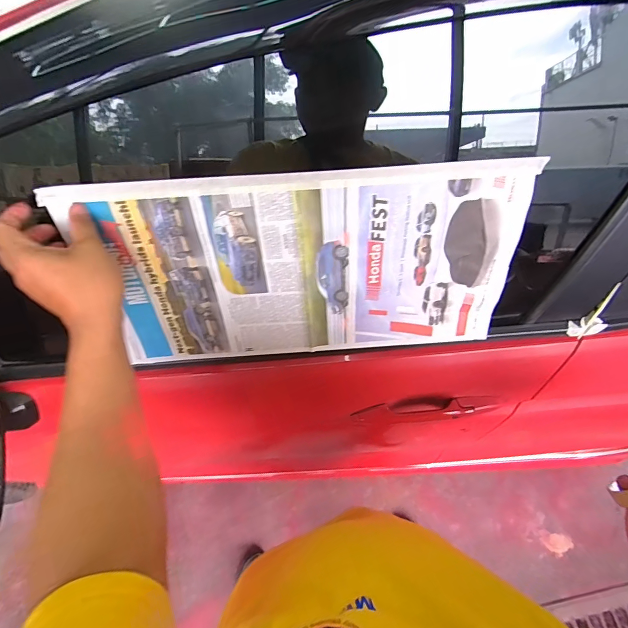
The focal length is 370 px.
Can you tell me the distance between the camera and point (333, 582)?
309mm

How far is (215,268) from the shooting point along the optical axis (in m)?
0.45

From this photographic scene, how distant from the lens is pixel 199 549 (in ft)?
3.83

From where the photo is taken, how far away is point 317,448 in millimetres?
1016

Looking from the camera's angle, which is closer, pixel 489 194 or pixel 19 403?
pixel 489 194

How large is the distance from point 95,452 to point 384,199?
1.233ft

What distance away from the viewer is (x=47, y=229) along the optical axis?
1.329ft

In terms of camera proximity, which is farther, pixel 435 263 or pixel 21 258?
pixel 435 263

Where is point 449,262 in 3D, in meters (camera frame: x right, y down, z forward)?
(0.171, -0.064, 0.463)

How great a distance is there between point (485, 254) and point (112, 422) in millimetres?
449

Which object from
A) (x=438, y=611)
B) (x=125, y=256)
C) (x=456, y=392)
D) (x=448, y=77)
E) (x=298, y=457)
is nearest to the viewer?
(x=438, y=611)

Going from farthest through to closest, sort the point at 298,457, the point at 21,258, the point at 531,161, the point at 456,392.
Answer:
the point at 298,457, the point at 456,392, the point at 531,161, the point at 21,258

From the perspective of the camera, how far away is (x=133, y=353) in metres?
0.53

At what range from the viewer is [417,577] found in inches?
11.59

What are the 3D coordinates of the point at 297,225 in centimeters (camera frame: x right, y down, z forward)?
(-1.9, -10.2, 42.1)

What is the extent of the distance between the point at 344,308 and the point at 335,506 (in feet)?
3.26

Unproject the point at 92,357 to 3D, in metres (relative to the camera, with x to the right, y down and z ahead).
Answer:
(-0.203, 0.040, 0.337)

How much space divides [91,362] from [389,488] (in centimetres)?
124.2

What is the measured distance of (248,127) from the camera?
193.6 cm

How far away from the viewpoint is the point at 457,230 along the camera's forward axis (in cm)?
43.8

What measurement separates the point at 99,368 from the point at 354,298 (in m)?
0.30

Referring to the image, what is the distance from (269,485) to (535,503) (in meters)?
0.96

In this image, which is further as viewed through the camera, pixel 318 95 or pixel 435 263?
pixel 318 95
